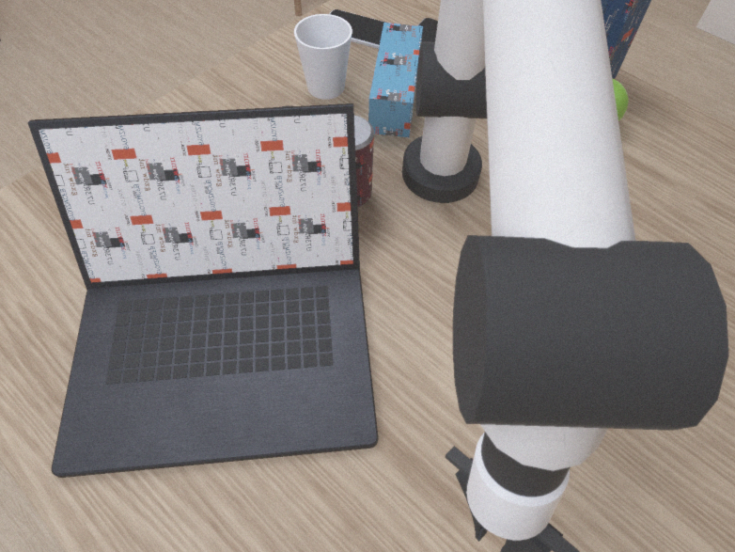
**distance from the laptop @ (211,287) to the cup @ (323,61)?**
39.7 centimetres

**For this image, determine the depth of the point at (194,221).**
68.2 centimetres

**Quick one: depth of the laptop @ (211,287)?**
72.2 centimetres

